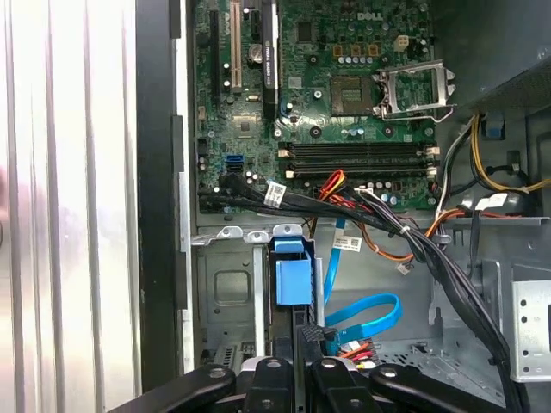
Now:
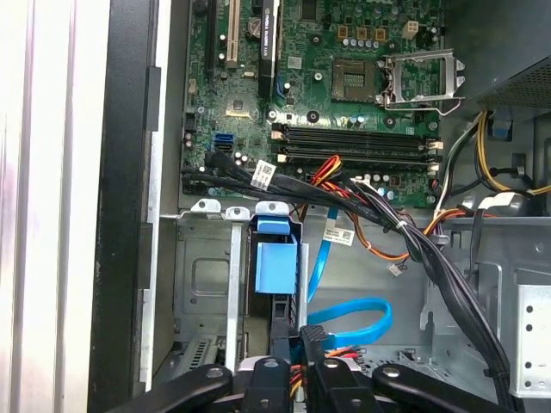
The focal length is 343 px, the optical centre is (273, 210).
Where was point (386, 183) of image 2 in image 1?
[389, 189]
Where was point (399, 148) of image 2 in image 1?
[399, 155]
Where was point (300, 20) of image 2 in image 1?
[296, 42]
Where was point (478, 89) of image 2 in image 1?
[468, 96]
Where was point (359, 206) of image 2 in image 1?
[364, 215]
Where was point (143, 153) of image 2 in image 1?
[173, 193]
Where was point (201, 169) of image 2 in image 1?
[216, 189]
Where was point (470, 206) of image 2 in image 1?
[469, 204]
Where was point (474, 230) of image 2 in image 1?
[473, 230]
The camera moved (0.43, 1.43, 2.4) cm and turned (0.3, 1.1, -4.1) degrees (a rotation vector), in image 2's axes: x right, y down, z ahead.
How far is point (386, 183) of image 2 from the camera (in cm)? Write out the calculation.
Match in image 1: (389, 189)
Lens distortion: small
With the camera's turn undone = (389, 189) rotated by (-0.3, -1.1, 4.1) degrees = (383, 199)
Parallax in y = 199 - 183 = 16 px
Pixels from centre = 199 - 210 = -11 px
Depth = (focal length * move down - pixels from centre * move ahead) / parallax = (343 * 1.43 - (-11) * 2.4) / 16 = (490.49 - (-26.4)) / 16 = 516.89 / 16 = 32.3 cm
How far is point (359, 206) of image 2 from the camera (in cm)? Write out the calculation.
Match in image 1: (364, 215)
Lens distortion: small
With the camera's turn undone = (364, 215) rotated by (-0.3, -1.1, 4.1) degrees = (356, 223)
Parallax in y = 223 - 206 = 17 px
Pixels from centre = 223 - 210 = 13 px
Depth = (focal length * move down - pixels from centre * move ahead) / parallax = (343 * 1.43 - 13 * 2.4) / 17 = (490.49 - 31.2) / 17 = 459.29 / 17 = 27.0 cm
